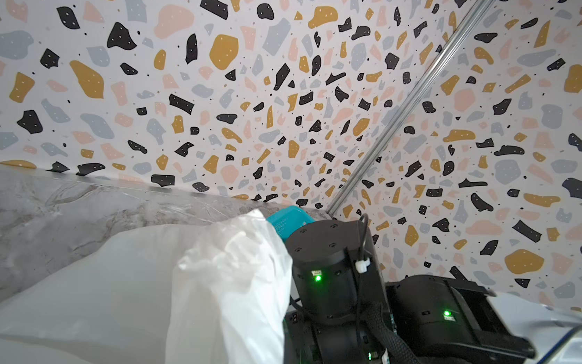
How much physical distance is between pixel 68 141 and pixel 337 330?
575mm

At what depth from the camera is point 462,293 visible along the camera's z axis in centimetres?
20.1

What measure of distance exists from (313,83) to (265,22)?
187 mm

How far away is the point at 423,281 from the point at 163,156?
1.847 feet

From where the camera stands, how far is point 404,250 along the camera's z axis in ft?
2.607

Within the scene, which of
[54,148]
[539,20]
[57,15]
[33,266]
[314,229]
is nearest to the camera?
[314,229]

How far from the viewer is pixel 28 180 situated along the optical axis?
388 millimetres

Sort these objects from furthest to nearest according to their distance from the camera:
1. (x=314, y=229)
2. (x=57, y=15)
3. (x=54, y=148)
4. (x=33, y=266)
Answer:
(x=54, y=148), (x=57, y=15), (x=33, y=266), (x=314, y=229)

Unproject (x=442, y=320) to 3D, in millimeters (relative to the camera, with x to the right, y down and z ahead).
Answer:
(112, 96, 175)

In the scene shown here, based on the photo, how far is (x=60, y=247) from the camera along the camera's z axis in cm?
33.5

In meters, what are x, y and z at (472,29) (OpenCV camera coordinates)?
(0.514, -0.404, 0.748)

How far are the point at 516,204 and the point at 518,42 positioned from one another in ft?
1.282

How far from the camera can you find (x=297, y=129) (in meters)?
0.699

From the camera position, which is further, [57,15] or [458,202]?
[458,202]

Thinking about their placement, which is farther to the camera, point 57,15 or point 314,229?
point 57,15

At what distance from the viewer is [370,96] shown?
760 millimetres

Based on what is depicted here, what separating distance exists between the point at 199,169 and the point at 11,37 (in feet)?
1.216

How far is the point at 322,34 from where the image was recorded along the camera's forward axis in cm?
57.6

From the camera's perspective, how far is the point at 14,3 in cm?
32.2

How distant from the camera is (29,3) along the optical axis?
0.330m

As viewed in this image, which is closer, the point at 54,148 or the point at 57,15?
the point at 57,15

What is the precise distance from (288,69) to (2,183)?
0.589 m

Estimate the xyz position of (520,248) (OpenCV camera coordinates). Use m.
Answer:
(0.576, 0.160, 0.622)
